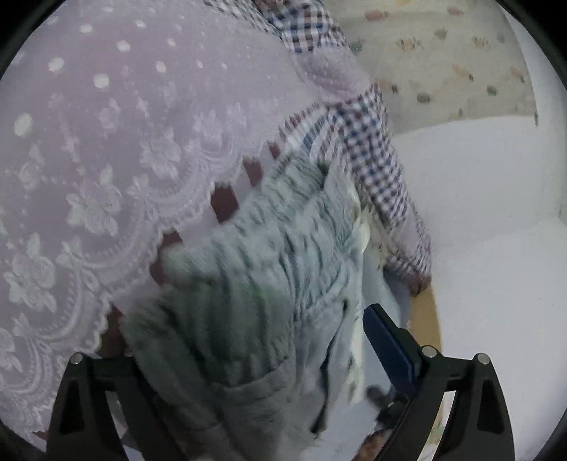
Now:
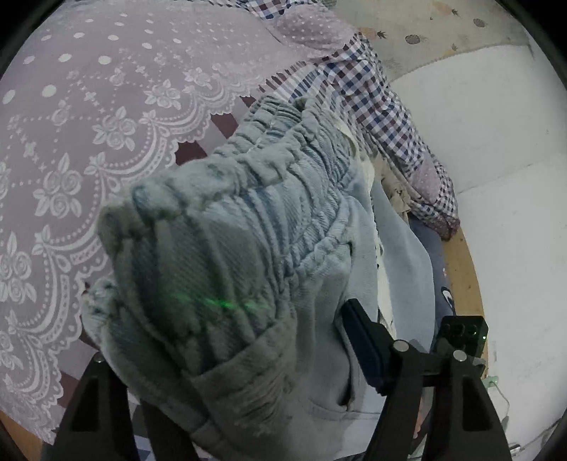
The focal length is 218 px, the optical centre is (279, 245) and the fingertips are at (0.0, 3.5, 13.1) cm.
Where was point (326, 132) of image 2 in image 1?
[341, 199]
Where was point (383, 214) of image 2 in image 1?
[368, 272]
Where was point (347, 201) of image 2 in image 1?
[345, 263]
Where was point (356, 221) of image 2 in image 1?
[350, 281]
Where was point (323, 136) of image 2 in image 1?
[338, 203]
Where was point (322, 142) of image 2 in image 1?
[336, 209]
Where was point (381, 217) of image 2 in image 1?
[366, 275]
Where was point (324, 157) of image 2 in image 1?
[335, 223]
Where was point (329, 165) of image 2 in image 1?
[337, 230]
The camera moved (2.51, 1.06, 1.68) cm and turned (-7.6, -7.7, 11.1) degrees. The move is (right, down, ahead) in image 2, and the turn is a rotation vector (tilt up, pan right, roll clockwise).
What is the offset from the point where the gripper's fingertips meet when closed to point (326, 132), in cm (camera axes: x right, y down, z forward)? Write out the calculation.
Same point in image 1: (341, 199)
Lens distortion: too large to triangulate
Depth ≈ 12.3 cm
Right of the camera ≈ 3.0 cm
Down from the camera ≈ -7.2 cm
From the fingertips = (right, down, depth) − fingertips = (3.0, -7.2, 12.3) − (0.0, 3.5, 13.1) = (3.0, -10.7, -0.8) cm
If I closed now, would that point be between the fingertips? no
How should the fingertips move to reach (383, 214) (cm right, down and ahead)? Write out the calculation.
Same point in image 1: (368, 272)
Lens distortion: too large to triangulate
Depth ≈ 20.1 cm
Right of the camera ≈ 10.5 cm
Down from the camera ≈ -3.2 cm
From the fingertips = (right, down, depth) − fingertips = (10.5, -3.2, 20.1) − (0.0, 3.5, 13.1) = (10.5, -6.7, 7.0) cm
If I closed now, would that point be between the fingertips? no
